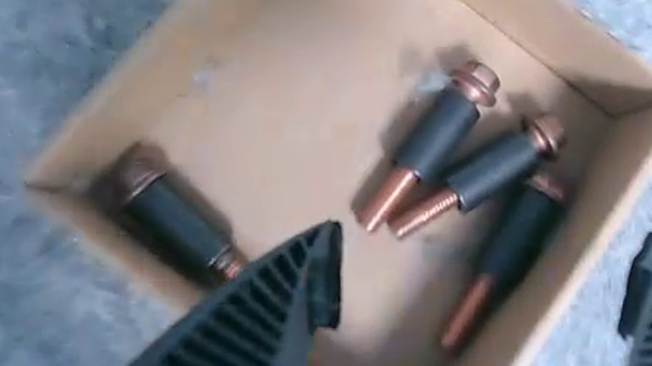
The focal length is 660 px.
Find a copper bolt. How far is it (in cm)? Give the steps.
Position in the image: (414, 218)
Edge pixels: (393, 230), (455, 194)
Size in pixels = √((455 - 393)² + (230 - 194)²) = 72 px
True size ≈ 2.7 cm
Distance from the camera = focal length × true size / size in pixels = 660 × 2.7 / 72 = 24.8 cm
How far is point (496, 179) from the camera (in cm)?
24.2
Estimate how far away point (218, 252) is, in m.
0.229
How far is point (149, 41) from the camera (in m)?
0.210
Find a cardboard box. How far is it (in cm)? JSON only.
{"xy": [275, 81], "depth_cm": 26.6}
